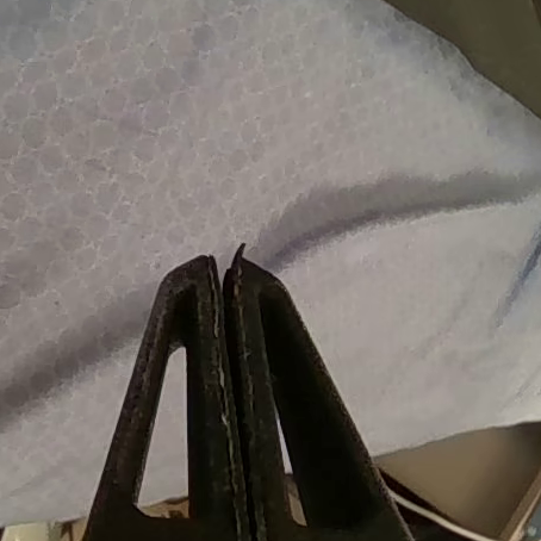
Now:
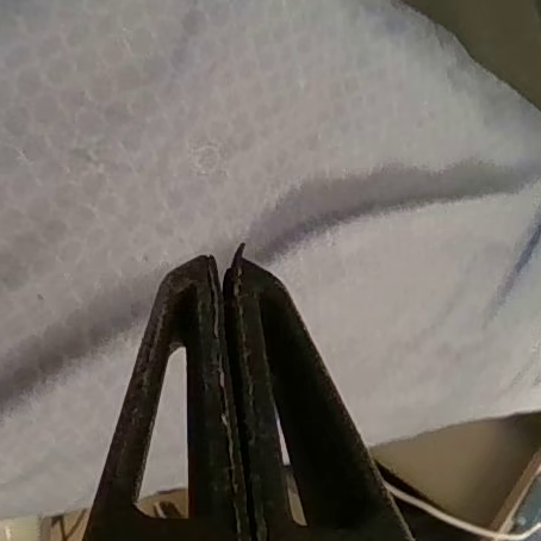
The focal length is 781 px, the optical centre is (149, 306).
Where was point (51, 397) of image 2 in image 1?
[66, 401]
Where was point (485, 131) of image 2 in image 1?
[488, 141]
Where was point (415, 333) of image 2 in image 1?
[421, 340]
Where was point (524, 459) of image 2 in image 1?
[534, 469]
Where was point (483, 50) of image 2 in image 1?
[485, 62]
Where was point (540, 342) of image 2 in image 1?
out of view
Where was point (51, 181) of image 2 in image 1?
[67, 191]
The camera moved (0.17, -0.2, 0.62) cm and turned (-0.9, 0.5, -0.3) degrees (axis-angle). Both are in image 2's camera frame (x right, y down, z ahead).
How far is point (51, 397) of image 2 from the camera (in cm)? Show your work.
Match in image 1: (66, 401)
Lens distortion: small
Corrected for the turn = (66, 401) rotated by (0.9, -0.5, 0.3) degrees = (59, 388)
Disparity in y = 388 − 397 = -9 px, too small to triangulate
Depth by eye ≈ 23.5 cm
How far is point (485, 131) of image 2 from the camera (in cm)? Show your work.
Match in image 1: (488, 141)
Lens distortion: small
Corrected for the turn = (488, 141) rotated by (0.9, -0.5, 0.3) degrees = (482, 131)
Disparity in x = 482 − 485 = -3 px, too small to triangulate
Depth by eye ≈ 33.3 cm
